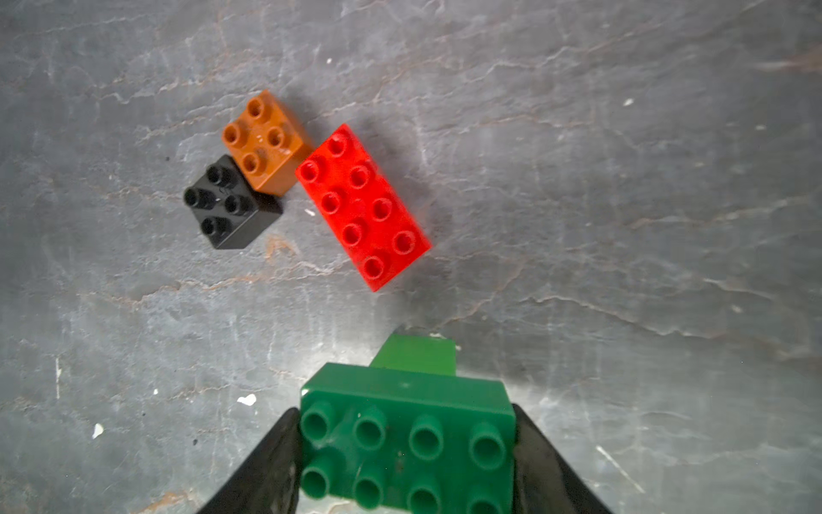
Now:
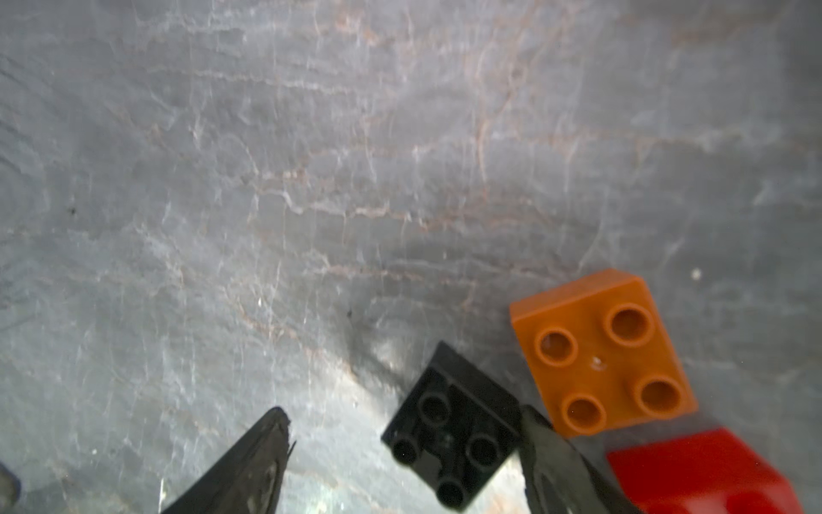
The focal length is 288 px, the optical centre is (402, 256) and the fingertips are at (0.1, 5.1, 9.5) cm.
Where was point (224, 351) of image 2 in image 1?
[90, 225]
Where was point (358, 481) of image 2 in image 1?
[192, 275]
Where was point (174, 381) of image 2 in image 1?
[56, 268]
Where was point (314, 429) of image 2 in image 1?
[160, 252]
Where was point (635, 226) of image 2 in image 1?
[299, 45]
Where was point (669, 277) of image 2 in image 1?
[318, 67]
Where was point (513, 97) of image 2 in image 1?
out of view
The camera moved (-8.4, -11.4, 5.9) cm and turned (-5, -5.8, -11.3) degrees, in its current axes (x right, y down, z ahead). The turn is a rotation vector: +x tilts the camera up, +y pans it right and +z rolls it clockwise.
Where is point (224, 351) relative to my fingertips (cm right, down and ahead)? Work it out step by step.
In image 1: (90, 225)
Lens distortion: small
Without the rotation = (90, 225) rotated by (5, 5.8, 11.3) degrees = (155, 150)
Parallax in y = 150 - 351 = -201 px
Pixels from centre = 150 - 256 = -106 px
Depth = (focal length * move down - pixels from centre * move ahead) / parallax = (288 * (-11.4) - (-106) * 5.9) / (-201) = (-3283.2 - (-625.4)) / (-201) = -2657.8 / (-201) = 13.2 cm
Right of the camera ~ -8.2 cm
Down from the camera ~ 4.1 cm
Offset = (right, down, depth) - fingertips = (-8.2, 4.1, 13.2) - (0.1, 5.1, 9.5) = (-8.3, -1.0, 3.7) cm
Between the fingers? no
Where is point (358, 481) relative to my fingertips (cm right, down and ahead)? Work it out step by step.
In image 1: (192, 275)
Lens distortion: small
Without the rotation = (192, 275) rotated by (5, 5.8, 11.3) degrees = (236, 213)
Parallax in y = 213 - 481 = -268 px
Pixels from centre = 213 - 256 = -43 px
Depth = (focal length * move down - pixels from centre * move ahead) / parallax = (288 * (-11.4) - (-43) * 5.9) / (-268) = (-3283.2 - (-253.7)) / (-268) = -3029.5 / (-268) = 11.3 cm
Right of the camera ~ -1.7 cm
Down from the camera ~ 8.3 cm
Offset = (right, down, depth) - fingertips = (-1.7, 8.3, 11.3) - (0.1, 5.1, 9.5) = (-1.8, 3.2, 1.8) cm
Between the fingers? no
